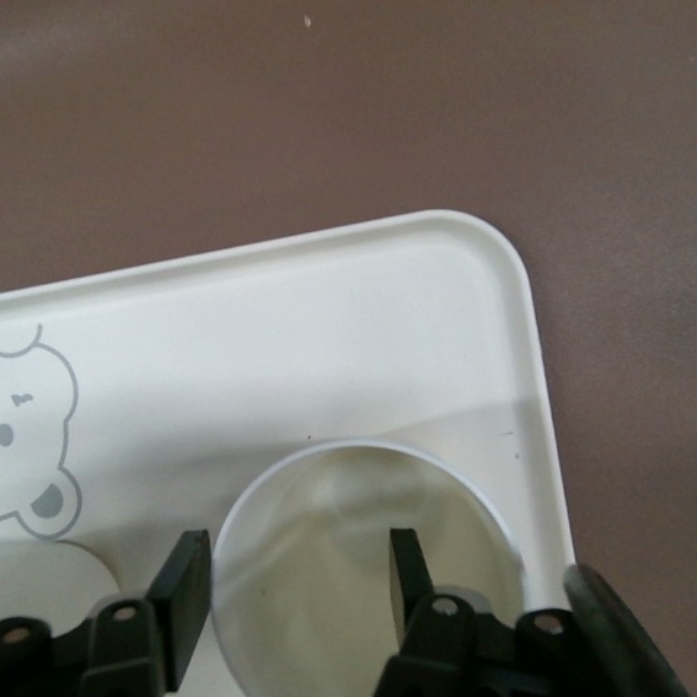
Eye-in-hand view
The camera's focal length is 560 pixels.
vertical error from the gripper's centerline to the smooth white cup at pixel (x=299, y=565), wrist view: down 15mm
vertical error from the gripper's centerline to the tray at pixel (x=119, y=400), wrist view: up 31mm
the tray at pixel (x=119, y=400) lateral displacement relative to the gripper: left 78mm
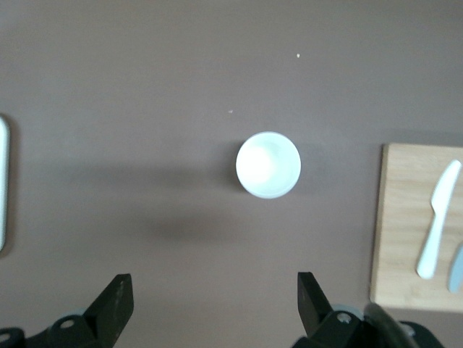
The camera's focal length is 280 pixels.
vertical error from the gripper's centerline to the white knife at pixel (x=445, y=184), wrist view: up 19mm
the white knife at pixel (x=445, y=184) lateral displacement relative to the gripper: right 316mm
